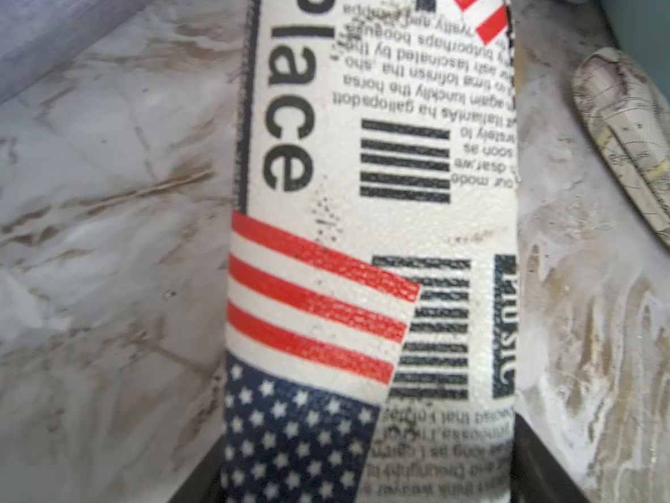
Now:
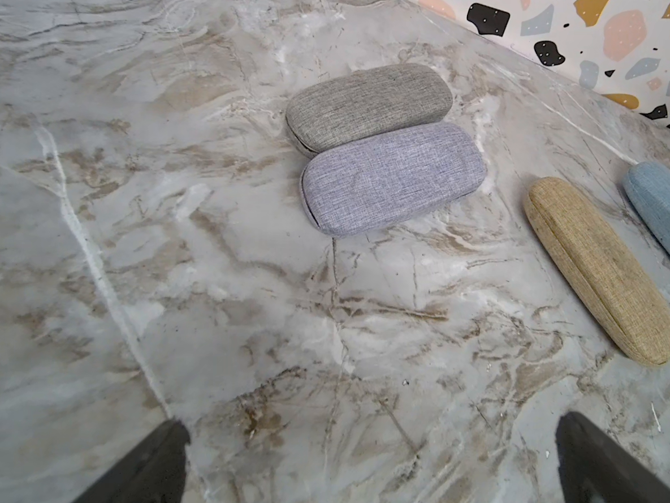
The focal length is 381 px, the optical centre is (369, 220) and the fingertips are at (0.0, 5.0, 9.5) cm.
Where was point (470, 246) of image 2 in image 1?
[225, 46]
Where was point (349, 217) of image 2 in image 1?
out of view
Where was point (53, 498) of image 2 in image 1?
out of view
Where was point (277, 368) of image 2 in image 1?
out of view
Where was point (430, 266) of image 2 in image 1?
[163, 105]
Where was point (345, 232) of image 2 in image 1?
out of view
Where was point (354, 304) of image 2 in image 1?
[34, 224]
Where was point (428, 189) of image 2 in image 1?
out of view
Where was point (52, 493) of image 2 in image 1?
out of view
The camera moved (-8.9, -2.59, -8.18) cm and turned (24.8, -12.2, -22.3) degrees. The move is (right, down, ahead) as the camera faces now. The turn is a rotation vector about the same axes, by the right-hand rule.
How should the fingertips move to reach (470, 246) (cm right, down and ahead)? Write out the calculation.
In image 1: (225, 46)
Lens distortion: small
Without the rotation = (225, 46) rotated by (-24.8, 12.2, 22.3) degrees = (357, 201)
Disparity in x = 357 − 470 = -113 px
Pixels from centre = 357 − 369 = -12 px
Depth = (focal length × move right − pixels from centre × move ahead) / disparity = (381 × (-8.9) − (-12) × (-8.18)) / (-113) = (-3390.9 − 98.16) / (-113) = -3489.06 / (-113) = 30.9 cm
Right of the camera = (x − centre x) × depth / focal length = (470 − 369) × 30.9 / 381 = 8.2 cm
Down from the camera = (y − centre y) × depth / focal length = (246 − 220) × 30.9 / 381 = 2.1 cm
From the fingertips = (right, down, depth) − fingertips = (8.2, 2.1, 30.9) − (0.0, 5.0, 9.5) = (8.2, -2.9, 21.4) cm
Is that point where the fingertips would close? no
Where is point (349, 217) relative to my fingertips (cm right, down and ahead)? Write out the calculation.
In image 1: out of view, so can't triangulate
Depth by eye ≈ 24.7 cm
Right of the camera = (x − centre x) × depth / focal length = (349 − 369) × 24.7 / 381 = -1.3 cm
Down from the camera = (y − centre y) × depth / focal length = (217 − 220) × 24.7 / 381 = -0.2 cm
From the fingertips = (right, down, depth) − fingertips = (-1.3, -0.2, 24.7) − (0.0, 5.0, 9.5) = (-1.3, -5.2, 15.2) cm
Is that point where the fingertips would close? no
